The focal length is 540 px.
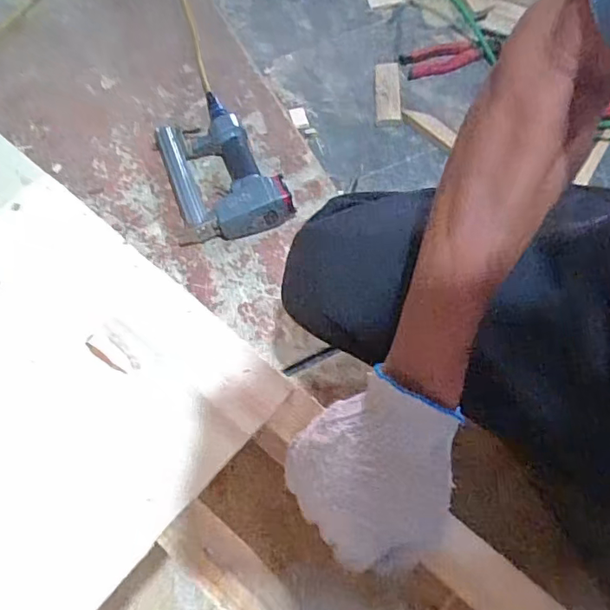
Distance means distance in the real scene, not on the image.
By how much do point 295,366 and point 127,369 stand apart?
31.3 cm

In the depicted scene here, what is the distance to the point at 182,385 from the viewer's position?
0.405m

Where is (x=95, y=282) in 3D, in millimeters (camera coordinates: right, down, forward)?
(-175, -19, 455)

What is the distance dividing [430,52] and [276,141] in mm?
331

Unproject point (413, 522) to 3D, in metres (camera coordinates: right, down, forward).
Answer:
(0.067, 0.134, 0.334)

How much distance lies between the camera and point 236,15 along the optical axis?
103.6cm

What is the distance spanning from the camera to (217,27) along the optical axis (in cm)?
101.8

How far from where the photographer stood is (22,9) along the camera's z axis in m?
1.043

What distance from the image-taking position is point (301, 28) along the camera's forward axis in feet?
3.353

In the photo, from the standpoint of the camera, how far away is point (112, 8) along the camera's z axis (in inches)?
41.85

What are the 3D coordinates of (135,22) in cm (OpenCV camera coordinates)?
(-32.6, -54.5, 104.4)

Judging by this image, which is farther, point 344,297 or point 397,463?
point 344,297

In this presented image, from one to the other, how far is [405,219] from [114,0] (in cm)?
91.7

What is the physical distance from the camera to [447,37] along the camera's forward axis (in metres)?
0.964

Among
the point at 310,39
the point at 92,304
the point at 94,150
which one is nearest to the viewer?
the point at 92,304

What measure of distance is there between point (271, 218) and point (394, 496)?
507 millimetres

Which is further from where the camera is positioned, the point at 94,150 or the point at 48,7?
the point at 48,7

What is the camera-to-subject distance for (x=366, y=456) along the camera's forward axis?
0.338 m

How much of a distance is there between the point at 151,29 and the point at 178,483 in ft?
3.056

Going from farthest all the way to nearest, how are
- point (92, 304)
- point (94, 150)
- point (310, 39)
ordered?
point (310, 39)
point (94, 150)
point (92, 304)

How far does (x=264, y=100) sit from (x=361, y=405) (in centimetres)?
71.1

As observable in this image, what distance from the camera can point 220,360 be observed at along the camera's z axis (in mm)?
414

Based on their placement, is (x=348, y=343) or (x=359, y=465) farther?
(x=348, y=343)
